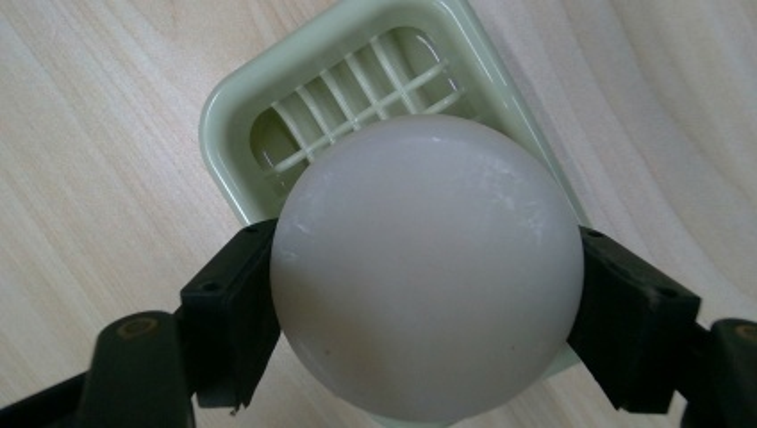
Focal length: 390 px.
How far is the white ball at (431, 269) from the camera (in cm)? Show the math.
Real size ≈ 6.1 cm
Edge pixels: (272, 269), (581, 269)
Size in the image = 581 − 272 = 309 px
Distance = focal length × real size ÷ size in the image = 390 × 6.1 ÷ 309 = 7.7 cm
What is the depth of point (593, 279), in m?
0.077
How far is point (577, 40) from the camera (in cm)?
12.6
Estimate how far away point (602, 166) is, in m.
0.133
